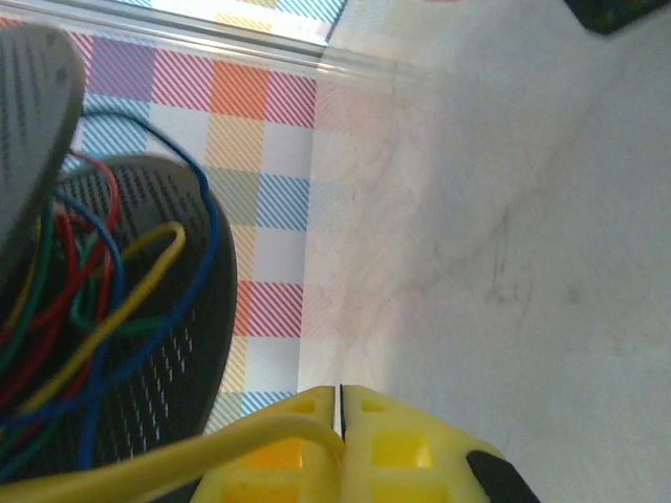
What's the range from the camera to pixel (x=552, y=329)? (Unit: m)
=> 0.161m.
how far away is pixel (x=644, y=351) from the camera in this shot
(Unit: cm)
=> 12.5cm.
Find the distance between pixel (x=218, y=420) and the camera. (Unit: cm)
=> 63.4cm.
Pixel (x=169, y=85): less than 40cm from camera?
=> No.
